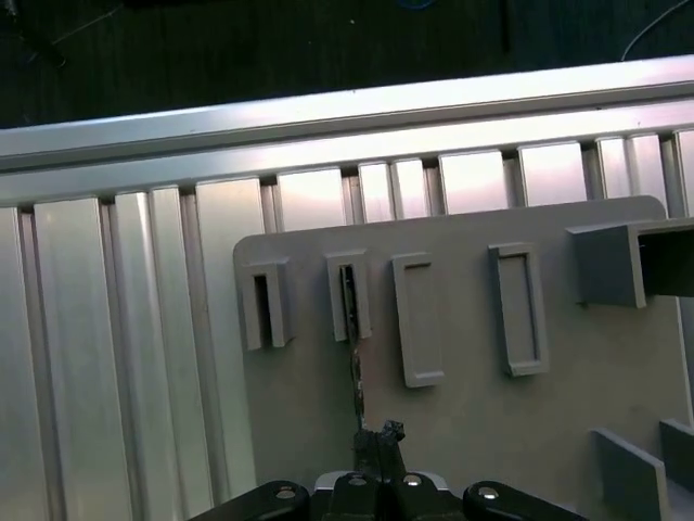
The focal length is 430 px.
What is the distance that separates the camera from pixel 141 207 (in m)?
0.206

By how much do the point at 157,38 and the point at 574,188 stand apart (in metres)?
1.122

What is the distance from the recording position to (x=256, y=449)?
0.653ft

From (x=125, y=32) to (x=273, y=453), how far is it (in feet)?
3.836

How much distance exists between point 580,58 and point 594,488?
3.777ft

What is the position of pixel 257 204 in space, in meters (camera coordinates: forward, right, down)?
(0.206, -0.042, -0.030)

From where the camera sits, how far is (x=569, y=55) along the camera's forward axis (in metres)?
1.051

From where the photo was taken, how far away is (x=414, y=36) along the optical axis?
3.421 ft

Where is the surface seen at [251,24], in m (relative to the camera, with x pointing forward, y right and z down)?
(1.036, -0.230, -0.588)

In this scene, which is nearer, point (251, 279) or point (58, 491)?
point (251, 279)

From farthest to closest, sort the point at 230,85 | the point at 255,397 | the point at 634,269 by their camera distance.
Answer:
the point at 230,85
the point at 255,397
the point at 634,269

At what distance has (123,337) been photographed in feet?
0.673

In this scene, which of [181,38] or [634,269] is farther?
[181,38]

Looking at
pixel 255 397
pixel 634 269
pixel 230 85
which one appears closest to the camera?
pixel 634 269

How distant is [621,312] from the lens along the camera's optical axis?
0.664 ft

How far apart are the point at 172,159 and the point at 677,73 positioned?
25.1cm

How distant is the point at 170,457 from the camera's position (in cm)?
20.5

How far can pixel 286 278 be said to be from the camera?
199mm

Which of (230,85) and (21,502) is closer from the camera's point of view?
(21,502)

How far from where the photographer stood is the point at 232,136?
207 millimetres

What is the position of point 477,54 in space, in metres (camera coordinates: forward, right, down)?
(1.044, 0.324, -0.517)

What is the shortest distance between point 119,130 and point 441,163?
0.512 ft

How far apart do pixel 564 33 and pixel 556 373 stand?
1.148 m
